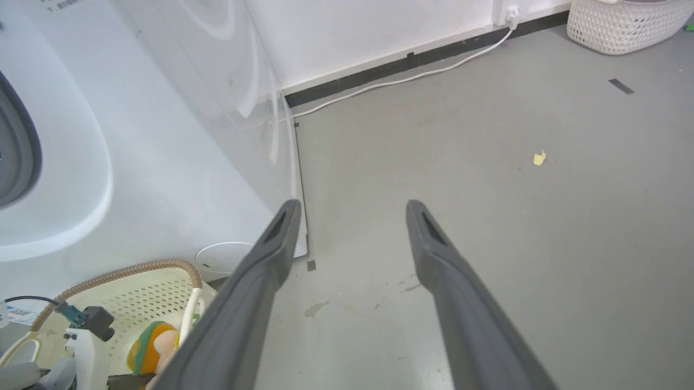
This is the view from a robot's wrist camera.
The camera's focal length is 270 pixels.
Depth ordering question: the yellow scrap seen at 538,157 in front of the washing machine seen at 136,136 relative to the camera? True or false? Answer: False
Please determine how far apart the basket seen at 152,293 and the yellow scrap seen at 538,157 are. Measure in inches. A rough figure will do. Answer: Approx. 31 in
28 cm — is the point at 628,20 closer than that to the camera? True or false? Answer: False
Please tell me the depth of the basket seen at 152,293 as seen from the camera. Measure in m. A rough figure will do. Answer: Approx. 0.44 m
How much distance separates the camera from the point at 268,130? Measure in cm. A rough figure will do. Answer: Approx. 49 cm
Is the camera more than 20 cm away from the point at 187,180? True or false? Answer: True
